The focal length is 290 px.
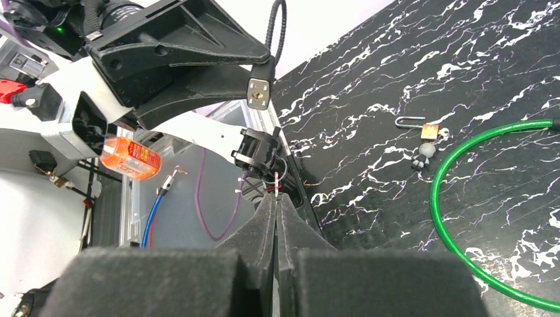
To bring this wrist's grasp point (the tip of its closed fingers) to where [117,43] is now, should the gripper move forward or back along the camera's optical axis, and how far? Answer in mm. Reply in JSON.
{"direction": "forward", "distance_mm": 52}

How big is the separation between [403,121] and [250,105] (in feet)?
1.38

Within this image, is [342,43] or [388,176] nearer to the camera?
[388,176]

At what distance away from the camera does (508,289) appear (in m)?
0.38

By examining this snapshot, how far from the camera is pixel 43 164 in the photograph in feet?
6.73

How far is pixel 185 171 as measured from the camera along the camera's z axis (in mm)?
824

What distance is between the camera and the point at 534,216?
15.80 inches

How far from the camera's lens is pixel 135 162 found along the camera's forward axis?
0.81 meters

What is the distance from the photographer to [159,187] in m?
0.85

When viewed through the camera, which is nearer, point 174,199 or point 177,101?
point 177,101

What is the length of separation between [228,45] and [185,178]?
2.111 feet

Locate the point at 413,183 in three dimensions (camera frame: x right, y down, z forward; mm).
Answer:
(234, 39, 500)

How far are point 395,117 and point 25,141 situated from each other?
2.59 meters

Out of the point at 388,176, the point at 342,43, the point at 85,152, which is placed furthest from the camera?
the point at 342,43

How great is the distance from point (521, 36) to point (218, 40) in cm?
57.9

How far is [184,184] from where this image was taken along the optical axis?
31.54 inches

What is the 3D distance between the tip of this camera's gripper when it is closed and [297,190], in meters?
0.47

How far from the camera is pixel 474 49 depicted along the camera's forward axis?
0.54m

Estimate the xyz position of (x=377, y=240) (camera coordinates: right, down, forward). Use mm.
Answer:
(167, 137, 492)

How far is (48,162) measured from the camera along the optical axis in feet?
6.82

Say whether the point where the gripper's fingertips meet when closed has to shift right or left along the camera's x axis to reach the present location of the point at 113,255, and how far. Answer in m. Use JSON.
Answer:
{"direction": "left", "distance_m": 0.018}

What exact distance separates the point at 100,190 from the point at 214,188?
2.23 meters

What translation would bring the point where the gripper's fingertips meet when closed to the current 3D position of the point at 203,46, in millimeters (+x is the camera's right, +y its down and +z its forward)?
(-58, -108, 72)

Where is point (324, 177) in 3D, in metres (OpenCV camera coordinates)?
(0.091, 0.033, 0.593)

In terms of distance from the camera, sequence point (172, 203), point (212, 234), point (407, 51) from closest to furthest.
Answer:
point (407, 51) < point (212, 234) < point (172, 203)

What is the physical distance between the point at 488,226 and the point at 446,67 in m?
0.32

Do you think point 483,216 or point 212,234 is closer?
point 483,216
